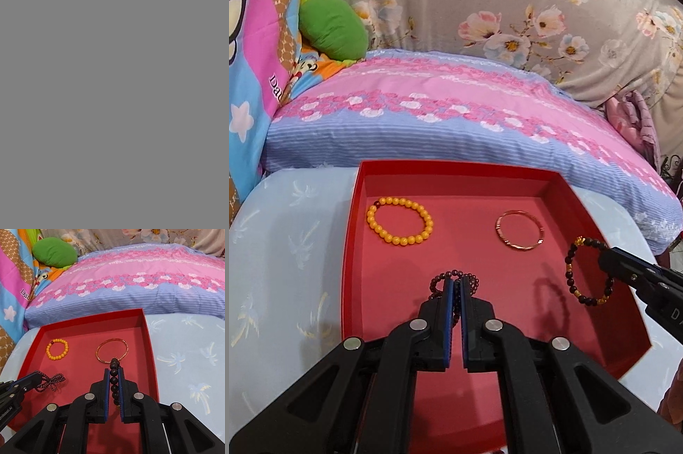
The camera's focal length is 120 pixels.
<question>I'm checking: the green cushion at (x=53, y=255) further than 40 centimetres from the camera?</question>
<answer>yes</answer>
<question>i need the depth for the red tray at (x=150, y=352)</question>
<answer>It's about 16.1 centimetres away.</answer>
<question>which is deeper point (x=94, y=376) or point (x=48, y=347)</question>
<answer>Point (x=48, y=347), I'd say.</answer>
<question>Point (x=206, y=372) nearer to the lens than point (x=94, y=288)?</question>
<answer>yes</answer>
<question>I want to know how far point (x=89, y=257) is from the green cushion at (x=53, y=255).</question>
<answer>Just about 28.4 centimetres.</answer>
